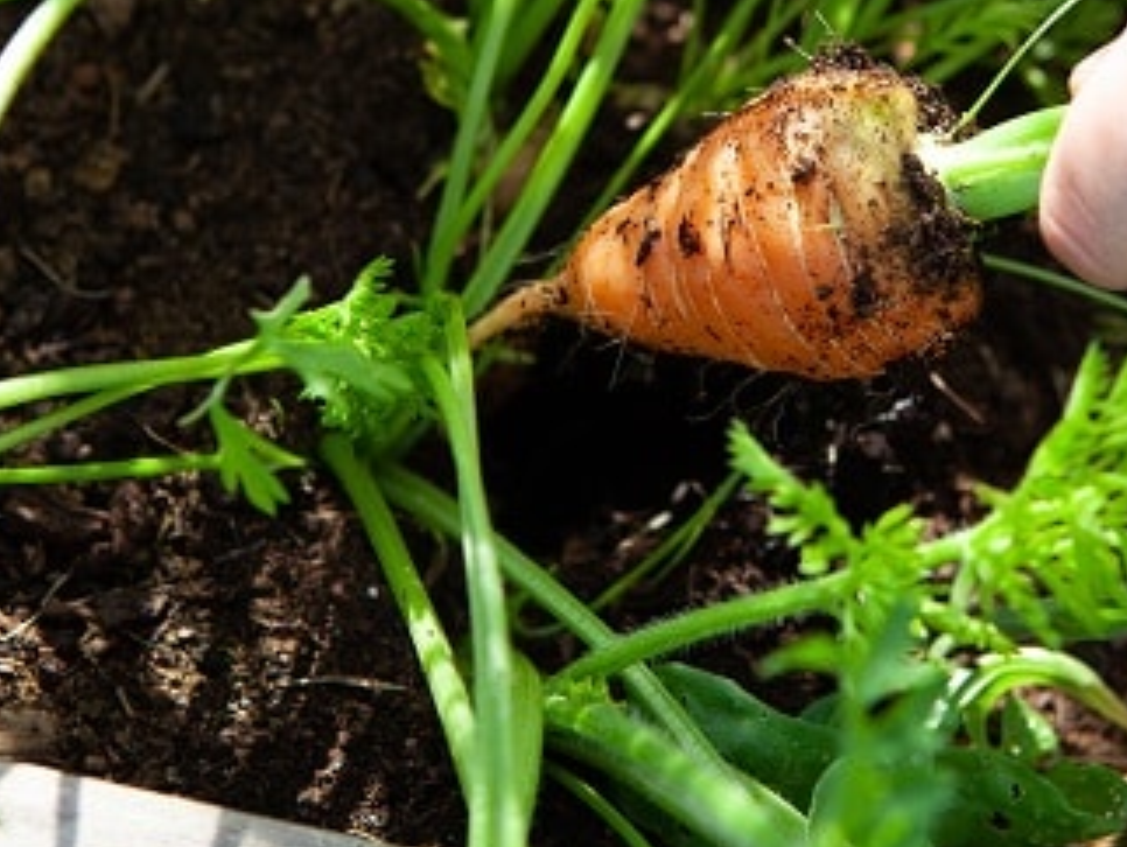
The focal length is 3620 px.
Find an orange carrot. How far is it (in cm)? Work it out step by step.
Pixel: (782, 239)
Endpoints: (477, 327), (943, 194)
Apparent size = sqrt((943 - 477)^2 + (327 - 194)^2) = 485 px
Actual size: about 8.3 cm
Distance = focal length * actual size / apparent size = 3620 * 8.3 / 485 = 62.0 cm
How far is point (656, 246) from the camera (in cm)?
63.8
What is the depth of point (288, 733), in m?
0.62
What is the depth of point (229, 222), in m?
0.68
